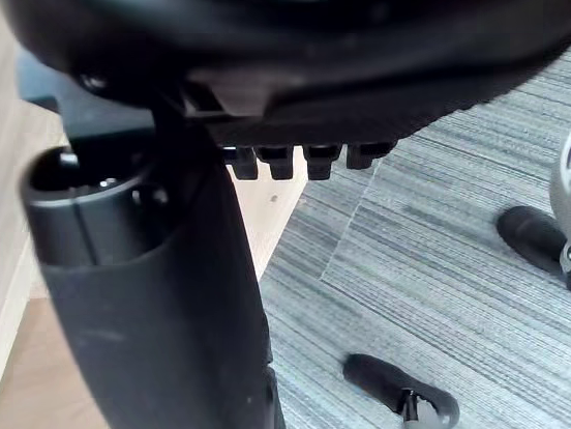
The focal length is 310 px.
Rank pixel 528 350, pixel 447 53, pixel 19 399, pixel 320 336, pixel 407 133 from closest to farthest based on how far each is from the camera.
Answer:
pixel 447 53
pixel 407 133
pixel 19 399
pixel 528 350
pixel 320 336

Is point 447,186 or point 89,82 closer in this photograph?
point 89,82

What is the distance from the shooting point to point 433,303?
1.749ft

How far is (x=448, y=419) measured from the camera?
19.73 inches

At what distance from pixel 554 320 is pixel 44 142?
2.193 ft

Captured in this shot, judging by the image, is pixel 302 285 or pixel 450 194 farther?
pixel 302 285

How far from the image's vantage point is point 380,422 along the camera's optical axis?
0.551 meters

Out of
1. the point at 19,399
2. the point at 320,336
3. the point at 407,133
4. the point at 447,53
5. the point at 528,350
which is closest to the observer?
the point at 447,53

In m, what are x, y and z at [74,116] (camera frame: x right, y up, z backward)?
(-0.033, 0.015, -0.049)

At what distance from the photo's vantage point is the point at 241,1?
1.56 inches

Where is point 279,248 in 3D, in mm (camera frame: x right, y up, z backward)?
(-12, -71, -653)

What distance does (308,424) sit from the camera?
0.598 meters

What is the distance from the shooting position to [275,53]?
4.5cm

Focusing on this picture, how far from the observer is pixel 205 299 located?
0.057m

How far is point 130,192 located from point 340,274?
58.1 centimetres

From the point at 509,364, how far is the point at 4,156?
26.93 inches

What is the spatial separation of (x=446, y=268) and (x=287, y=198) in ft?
1.017

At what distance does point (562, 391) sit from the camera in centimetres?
45.4

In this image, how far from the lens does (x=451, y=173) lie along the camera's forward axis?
0.543m

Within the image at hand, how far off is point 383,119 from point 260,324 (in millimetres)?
56

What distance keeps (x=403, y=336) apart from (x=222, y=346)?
0.564 meters

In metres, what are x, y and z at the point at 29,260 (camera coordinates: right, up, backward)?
(-0.194, -0.035, -0.234)
